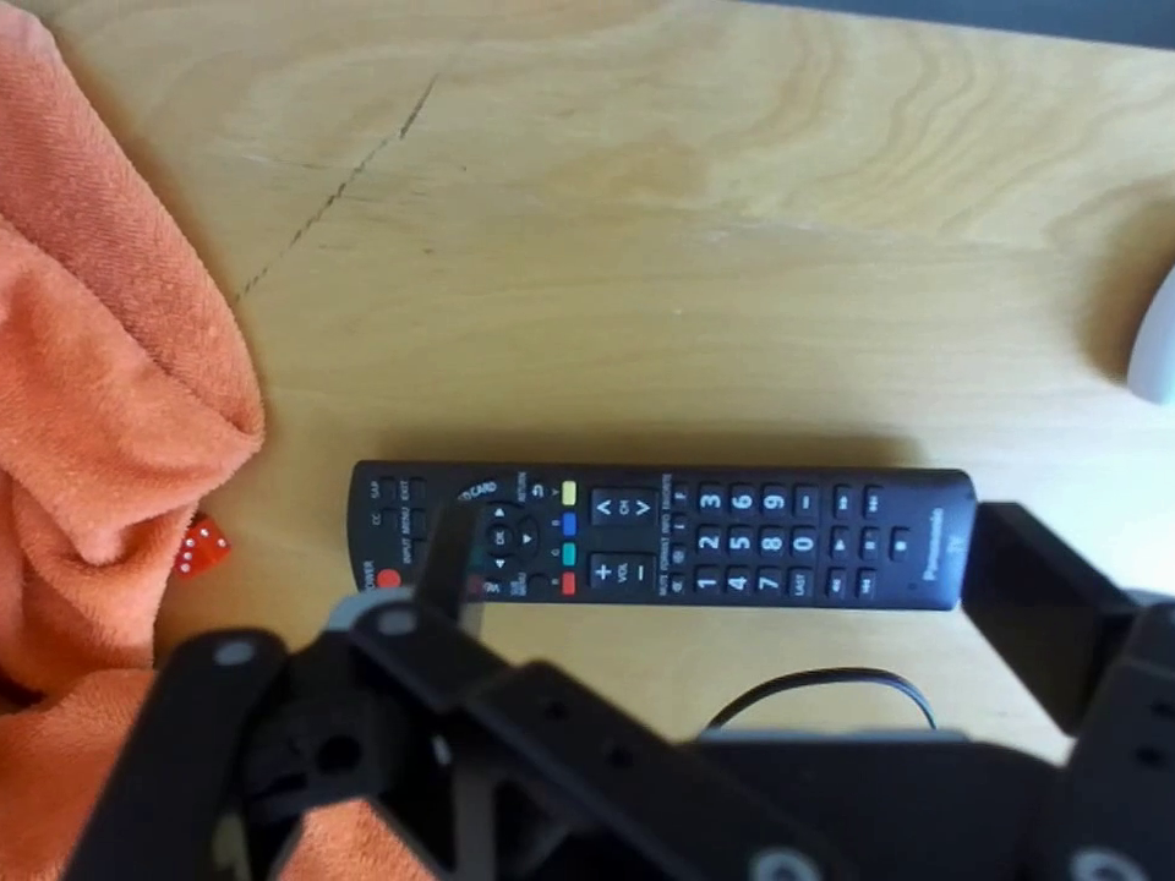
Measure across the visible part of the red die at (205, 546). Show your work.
Physical size ≈ 2.2 cm
Edge pixels: (190, 577), (216, 524)
Size in pixels = √((216 − 190)² + (577 − 524)²) = 59 px
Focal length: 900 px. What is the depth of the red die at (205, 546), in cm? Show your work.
Distance from the camera = focal length × physical size / size in pixels = 900 × 2.2 / 59 = 33.6 cm
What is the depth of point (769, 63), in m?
0.292
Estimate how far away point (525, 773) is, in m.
0.086
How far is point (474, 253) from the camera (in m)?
0.310
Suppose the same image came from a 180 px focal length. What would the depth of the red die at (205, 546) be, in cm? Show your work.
Distance from the camera = focal length × physical size / size in pixels = 180 × 2.2 / 59 = 6.7 cm
